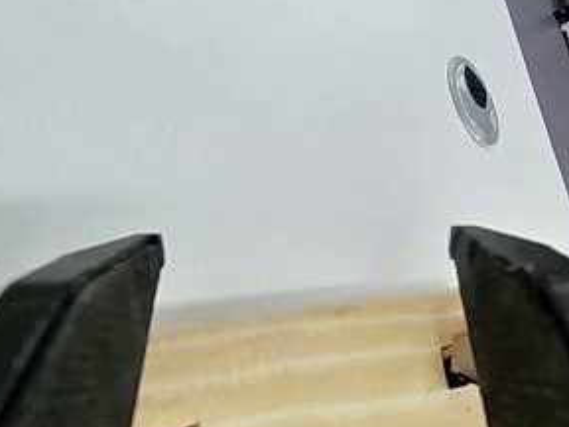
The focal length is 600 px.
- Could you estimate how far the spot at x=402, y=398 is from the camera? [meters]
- Approximately 0.186 m.
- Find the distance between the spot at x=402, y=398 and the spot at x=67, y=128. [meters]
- Approximately 0.124 m.
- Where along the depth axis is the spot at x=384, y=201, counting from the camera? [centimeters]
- Approximately 23.6 cm.
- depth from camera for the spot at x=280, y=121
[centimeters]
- Approximately 20.6 cm.
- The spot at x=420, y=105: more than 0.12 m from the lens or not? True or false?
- True.
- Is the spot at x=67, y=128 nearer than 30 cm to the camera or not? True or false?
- True.
